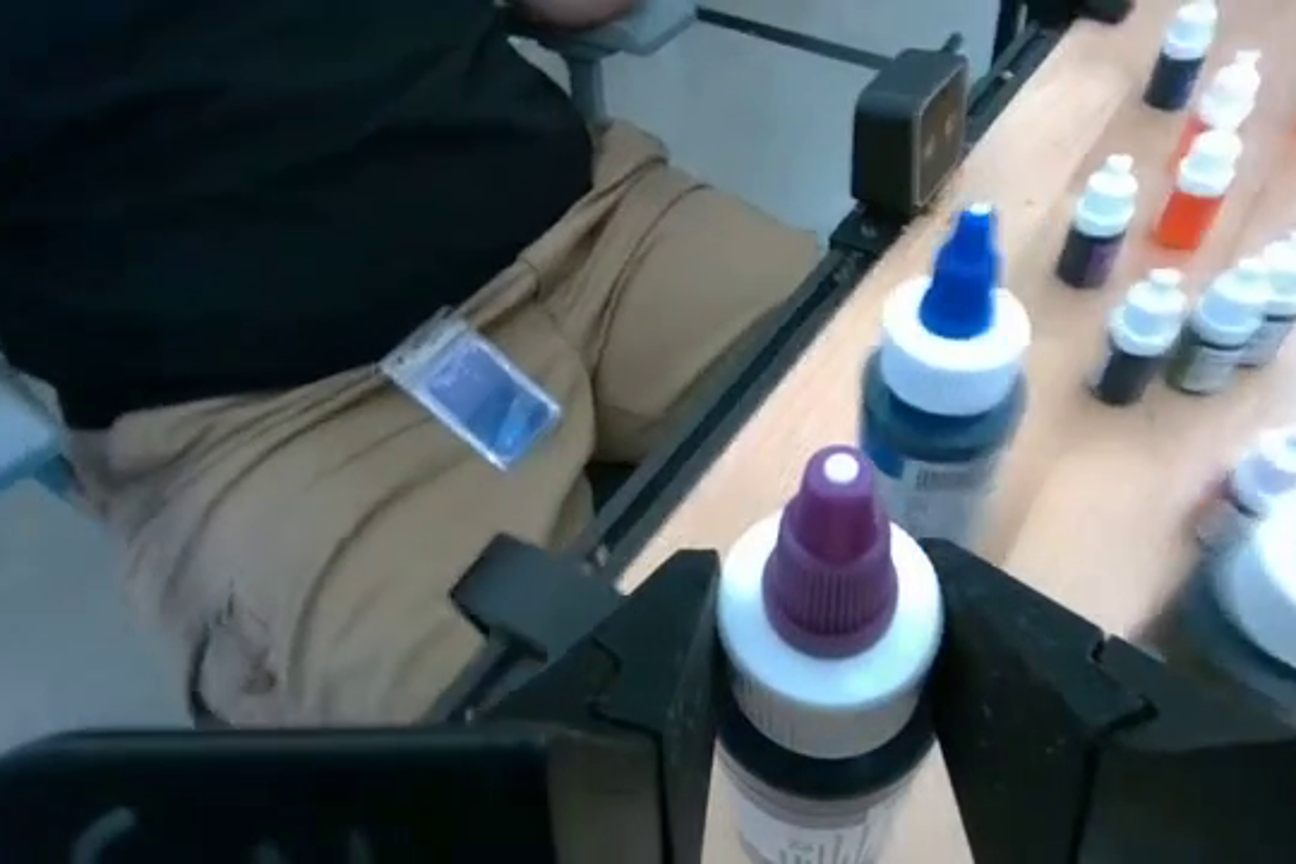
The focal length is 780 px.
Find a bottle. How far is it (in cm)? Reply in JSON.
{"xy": [826, 584], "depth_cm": 8.0}
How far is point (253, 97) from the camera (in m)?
0.452
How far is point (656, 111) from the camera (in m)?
1.812
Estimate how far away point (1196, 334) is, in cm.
24.1
